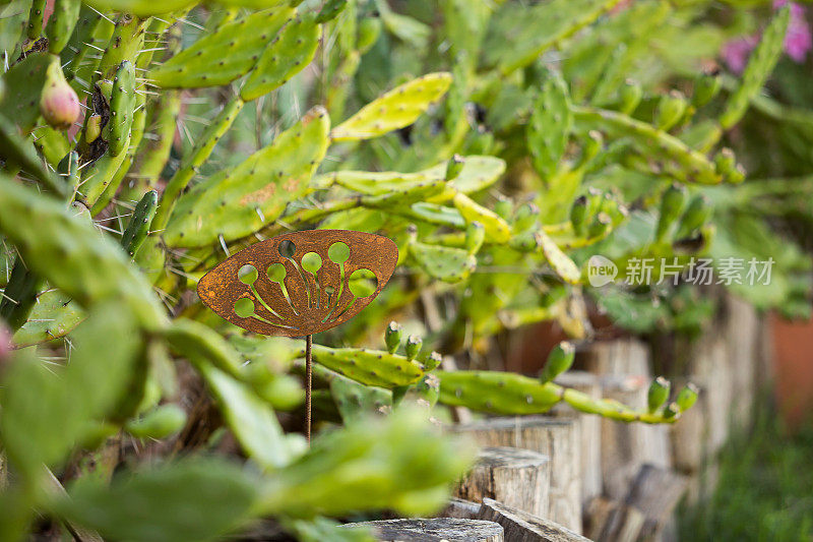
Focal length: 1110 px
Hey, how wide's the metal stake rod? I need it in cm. 0.7
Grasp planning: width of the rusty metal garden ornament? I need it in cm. 20.3
